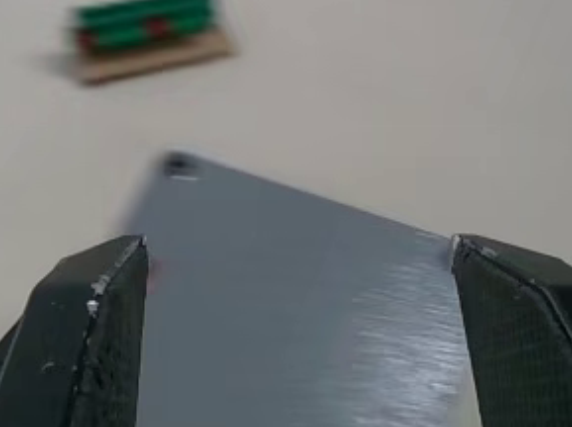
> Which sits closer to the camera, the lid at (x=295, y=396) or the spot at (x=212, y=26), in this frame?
lid at (x=295, y=396)
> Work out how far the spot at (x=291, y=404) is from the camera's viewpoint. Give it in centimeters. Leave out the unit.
13.8
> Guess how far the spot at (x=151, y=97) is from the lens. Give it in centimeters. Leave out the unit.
25.2
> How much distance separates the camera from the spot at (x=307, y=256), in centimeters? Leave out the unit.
15.6
